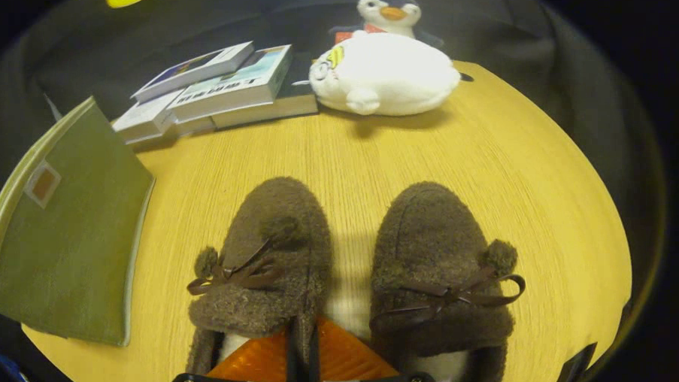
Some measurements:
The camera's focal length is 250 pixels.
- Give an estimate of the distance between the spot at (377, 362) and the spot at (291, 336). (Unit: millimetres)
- approximately 44 millimetres
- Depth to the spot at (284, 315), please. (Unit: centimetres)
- approximately 10.4 centimetres
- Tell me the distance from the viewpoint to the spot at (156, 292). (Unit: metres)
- approximately 0.172 metres
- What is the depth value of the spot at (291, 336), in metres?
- approximately 0.097 metres
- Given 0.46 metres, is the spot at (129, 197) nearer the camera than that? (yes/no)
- yes
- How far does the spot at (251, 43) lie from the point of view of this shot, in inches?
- approximately 16.3 inches
